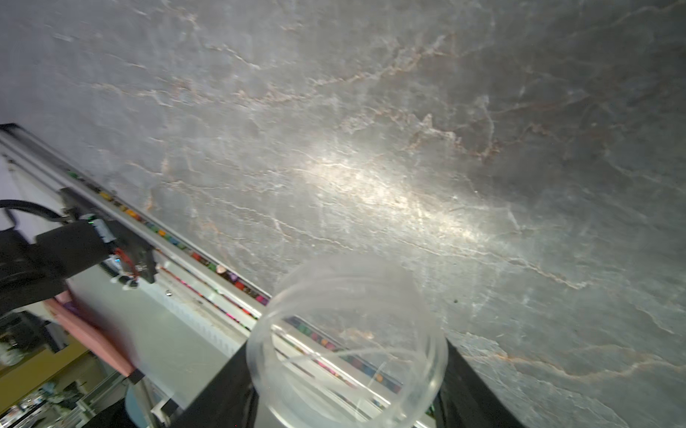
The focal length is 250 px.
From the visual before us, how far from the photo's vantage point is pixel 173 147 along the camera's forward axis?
22.9cm

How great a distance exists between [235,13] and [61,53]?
243 mm

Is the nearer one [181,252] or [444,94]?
[444,94]

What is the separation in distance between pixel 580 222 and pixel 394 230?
0.09 meters

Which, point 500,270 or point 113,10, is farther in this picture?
point 113,10

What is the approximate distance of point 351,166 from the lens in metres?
0.16

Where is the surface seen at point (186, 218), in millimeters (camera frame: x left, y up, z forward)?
(169, -4, 269)

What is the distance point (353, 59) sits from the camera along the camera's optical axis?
0.13 meters

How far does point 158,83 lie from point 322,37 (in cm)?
15.9

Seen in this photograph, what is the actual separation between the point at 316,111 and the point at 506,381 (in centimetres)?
20.8

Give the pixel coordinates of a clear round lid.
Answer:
(347, 341)

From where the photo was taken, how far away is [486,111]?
0.377 ft

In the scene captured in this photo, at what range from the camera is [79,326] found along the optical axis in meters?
0.57

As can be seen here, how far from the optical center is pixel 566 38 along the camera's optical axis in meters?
0.10

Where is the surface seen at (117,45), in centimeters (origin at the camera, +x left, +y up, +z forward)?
(19.0, 13.3, 20.8)

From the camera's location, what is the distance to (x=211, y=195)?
23.2cm

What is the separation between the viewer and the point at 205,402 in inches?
2.67
